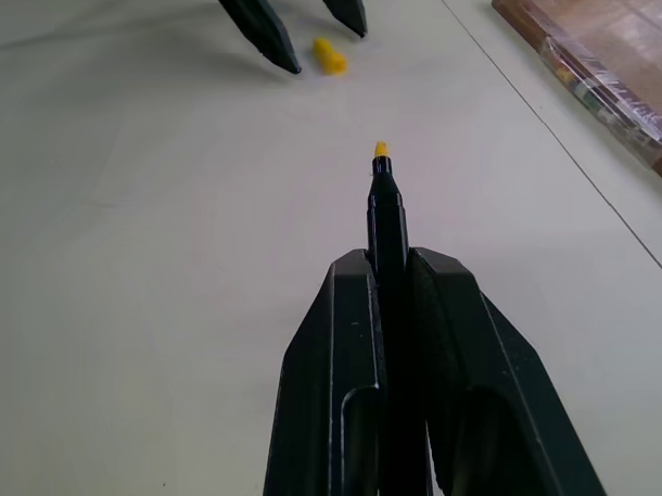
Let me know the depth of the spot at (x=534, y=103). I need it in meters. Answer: 0.326 m.
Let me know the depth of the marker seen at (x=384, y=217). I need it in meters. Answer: 0.098 m.
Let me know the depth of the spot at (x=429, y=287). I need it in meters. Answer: 0.076 m.
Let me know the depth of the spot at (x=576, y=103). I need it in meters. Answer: 0.331 m.
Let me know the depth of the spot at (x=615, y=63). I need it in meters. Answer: 0.354 m.
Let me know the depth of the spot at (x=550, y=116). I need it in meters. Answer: 0.319 m.
